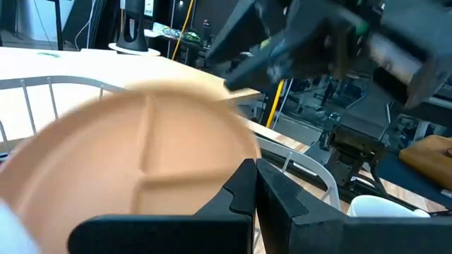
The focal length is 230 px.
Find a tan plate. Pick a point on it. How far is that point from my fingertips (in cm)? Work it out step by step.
Where the fingertips would meet: at (249, 168), depth ≈ 11.0 cm
Tan plate: at (140, 155), depth ≈ 14.4 cm
Ahead = object depth - fingertip depth = 14.4 - 11.0 = 3.4 cm
Right of the fingertips ≈ -6.5 cm
Down from the fingertips ≈ -0.2 cm
Distance = sqrt(ahead^2 + right^2 + down^2) = sqrt(3.4^2 + (-6.5)^2 + (-0.2)^2) = 7.3 cm
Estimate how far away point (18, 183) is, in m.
0.138
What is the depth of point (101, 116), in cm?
15.2
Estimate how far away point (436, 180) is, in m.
0.940
